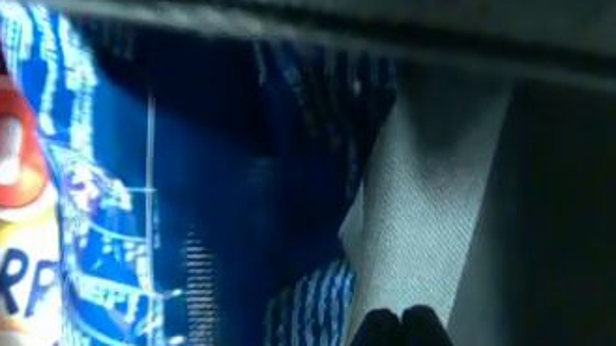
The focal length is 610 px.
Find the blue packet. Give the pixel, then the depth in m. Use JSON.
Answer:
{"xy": [156, 229], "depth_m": 0.098}

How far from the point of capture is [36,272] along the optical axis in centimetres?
11.3

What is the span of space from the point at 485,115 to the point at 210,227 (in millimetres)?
56

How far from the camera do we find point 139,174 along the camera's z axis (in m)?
0.095

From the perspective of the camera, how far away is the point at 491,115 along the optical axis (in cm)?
11.5

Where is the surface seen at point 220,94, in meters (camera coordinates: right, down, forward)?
(-0.013, -0.012, 0.097)

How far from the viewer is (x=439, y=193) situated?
4.78 inches

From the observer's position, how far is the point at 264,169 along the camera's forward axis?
0.100 meters

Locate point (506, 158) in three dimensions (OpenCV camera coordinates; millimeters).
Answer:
(40, -3, 119)

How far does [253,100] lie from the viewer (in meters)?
0.099

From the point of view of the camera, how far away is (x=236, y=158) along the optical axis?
9.9cm

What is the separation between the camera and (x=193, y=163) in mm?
97

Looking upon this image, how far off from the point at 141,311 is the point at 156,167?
0.077 ft

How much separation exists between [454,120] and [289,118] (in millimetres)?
33
